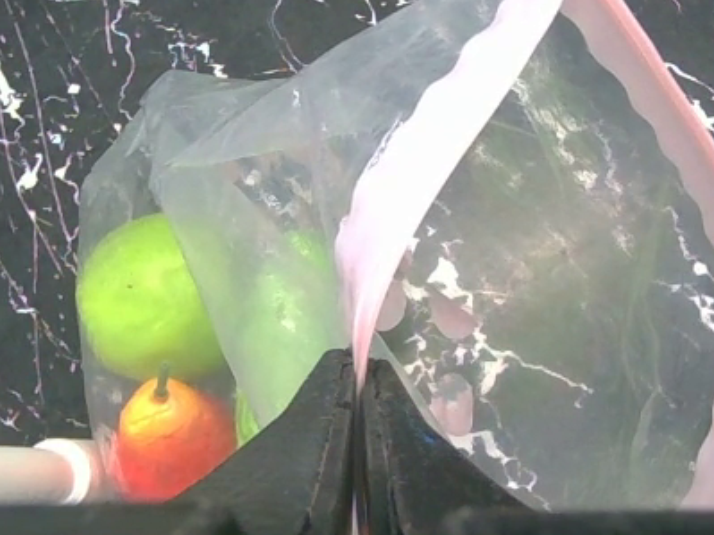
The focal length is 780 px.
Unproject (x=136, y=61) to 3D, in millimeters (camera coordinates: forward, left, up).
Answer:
(431, 122, 114)

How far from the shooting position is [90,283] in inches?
13.47

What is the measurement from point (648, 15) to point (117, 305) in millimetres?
302

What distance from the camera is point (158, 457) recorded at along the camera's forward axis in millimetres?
324

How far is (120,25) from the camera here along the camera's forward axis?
1.436 feet

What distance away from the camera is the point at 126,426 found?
0.330m

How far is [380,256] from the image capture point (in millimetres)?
93

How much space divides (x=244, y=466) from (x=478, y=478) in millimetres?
27

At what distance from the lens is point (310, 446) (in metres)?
0.096

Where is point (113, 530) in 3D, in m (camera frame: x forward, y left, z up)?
(0.033, 0.010, -0.011)

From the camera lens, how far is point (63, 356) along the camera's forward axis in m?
0.399

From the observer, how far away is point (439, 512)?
0.075 m

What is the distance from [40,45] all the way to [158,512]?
463 millimetres

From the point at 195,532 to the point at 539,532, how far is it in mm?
15

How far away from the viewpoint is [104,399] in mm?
350

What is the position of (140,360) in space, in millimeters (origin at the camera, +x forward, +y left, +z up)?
(331, 92, -40)
